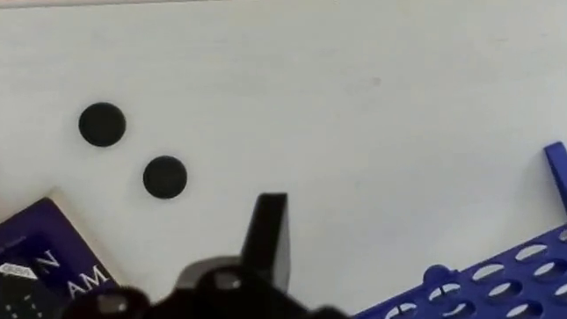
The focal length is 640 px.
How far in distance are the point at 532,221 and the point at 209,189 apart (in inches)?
10.13

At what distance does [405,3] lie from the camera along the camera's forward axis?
0.47 metres

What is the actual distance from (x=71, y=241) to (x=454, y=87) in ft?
0.99

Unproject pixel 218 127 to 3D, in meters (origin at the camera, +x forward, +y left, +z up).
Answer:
(0.488, 0.048, 0.024)

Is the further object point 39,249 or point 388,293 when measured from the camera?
point 388,293

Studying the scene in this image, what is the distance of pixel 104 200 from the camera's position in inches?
19.52

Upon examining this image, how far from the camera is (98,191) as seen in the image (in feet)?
1.62

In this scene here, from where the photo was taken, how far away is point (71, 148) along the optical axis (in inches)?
19.14

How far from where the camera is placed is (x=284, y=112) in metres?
0.49

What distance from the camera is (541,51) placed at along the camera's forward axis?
478mm

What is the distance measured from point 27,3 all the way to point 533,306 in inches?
15.47

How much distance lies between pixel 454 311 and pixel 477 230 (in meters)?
0.11

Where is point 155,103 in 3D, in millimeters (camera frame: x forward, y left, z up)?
(481, 93, 41)

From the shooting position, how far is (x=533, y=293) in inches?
15.65

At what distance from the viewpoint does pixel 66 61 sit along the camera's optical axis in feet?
1.55

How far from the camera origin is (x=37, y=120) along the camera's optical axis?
18.91 inches

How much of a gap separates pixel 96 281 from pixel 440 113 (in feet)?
0.93

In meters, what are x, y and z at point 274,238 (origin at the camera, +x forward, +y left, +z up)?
(0.132, 0.002, -0.016)

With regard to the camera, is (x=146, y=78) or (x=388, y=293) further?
(x=388, y=293)

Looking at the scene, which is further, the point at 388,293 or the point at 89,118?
the point at 388,293

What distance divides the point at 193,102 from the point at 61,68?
0.09 m
